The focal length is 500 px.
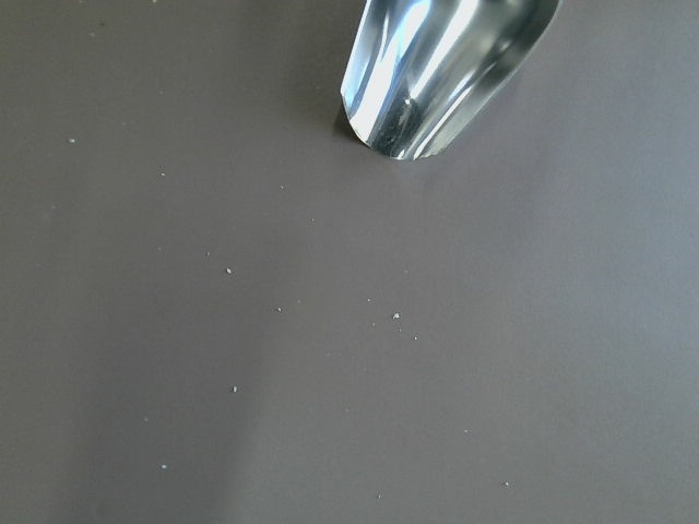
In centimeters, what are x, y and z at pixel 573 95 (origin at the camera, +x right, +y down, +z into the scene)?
(13.8, -10.2, 31.3)

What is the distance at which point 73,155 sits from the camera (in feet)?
0.97

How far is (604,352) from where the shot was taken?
0.31 m

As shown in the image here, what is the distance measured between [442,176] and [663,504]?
24.4cm

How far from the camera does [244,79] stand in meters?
0.30

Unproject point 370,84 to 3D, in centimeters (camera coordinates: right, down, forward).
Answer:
(1.1, -10.0, 28.7)

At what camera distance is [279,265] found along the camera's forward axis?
0.30m

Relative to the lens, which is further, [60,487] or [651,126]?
[651,126]

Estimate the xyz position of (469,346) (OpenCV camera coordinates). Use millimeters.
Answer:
(71, 52, 305)

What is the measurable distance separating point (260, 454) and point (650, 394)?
0.24 meters

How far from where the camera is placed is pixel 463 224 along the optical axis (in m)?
0.31

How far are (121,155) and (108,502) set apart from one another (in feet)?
0.66

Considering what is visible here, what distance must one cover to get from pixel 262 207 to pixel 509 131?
158 millimetres

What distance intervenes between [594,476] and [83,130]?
1.214 feet

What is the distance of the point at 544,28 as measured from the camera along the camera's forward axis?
282 mm

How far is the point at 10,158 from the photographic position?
0.29m

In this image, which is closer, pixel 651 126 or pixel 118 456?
pixel 118 456

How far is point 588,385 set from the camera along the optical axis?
0.31 m

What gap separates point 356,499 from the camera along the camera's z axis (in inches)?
11.80

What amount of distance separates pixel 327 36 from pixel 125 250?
17.6 centimetres
